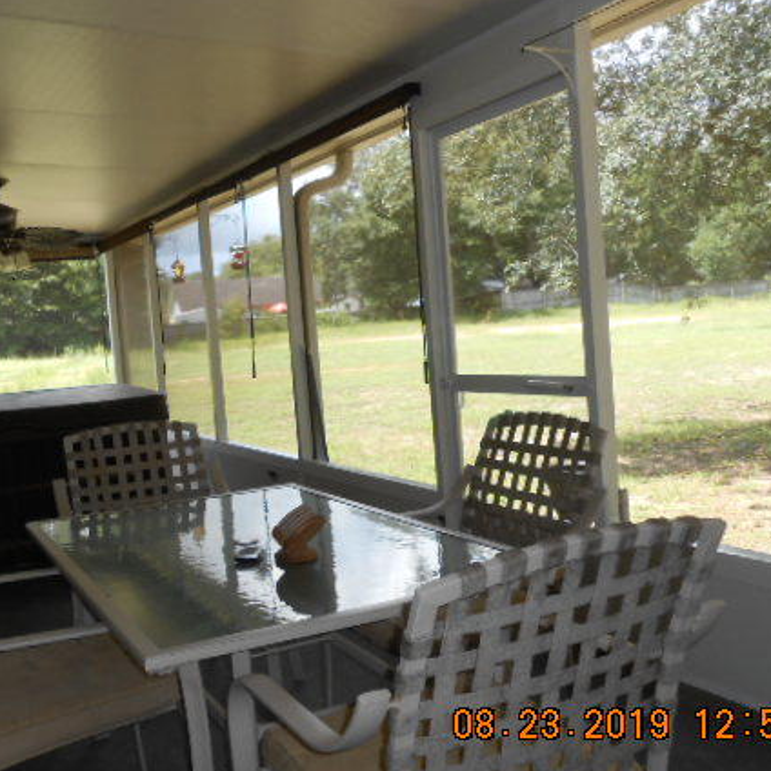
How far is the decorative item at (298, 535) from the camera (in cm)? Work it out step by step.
Endpoints: (299, 505), (299, 564)
True span ≈ 14.9 cm
Apparent span = 564 - 505 = 59 px
Focal length ≈ 870 px
Depth = focal length · true span / apparent span = 870 · 14.9 / 59 = 219.7 cm
